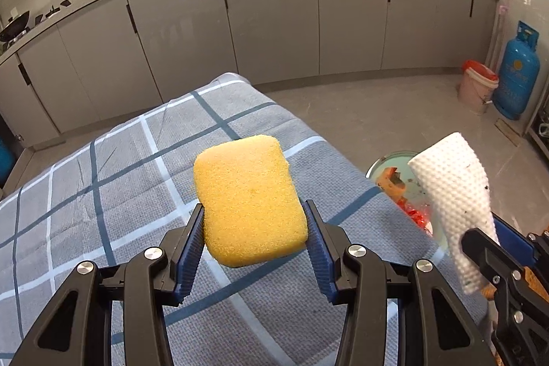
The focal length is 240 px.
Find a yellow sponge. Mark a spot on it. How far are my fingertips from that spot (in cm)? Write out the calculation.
Where the fingertips would meet: pixel (251, 210), depth ~ 13.1 cm
Yellow sponge: pixel (254, 215), depth ~ 10.7 cm
Ahead = object depth - fingertip depth = 10.7 - 13.1 = -2.4 cm
Right of the fingertips ~ 0.1 cm
Down from the fingertips ~ -0.3 cm
Distance = sqrt(ahead**2 + right**2 + down**2) = sqrt((-2.4)**2 + 0.1**2 + (-0.3)**2) = 2.4 cm
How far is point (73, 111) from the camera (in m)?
1.117
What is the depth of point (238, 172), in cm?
12.2
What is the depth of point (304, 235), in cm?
10.2
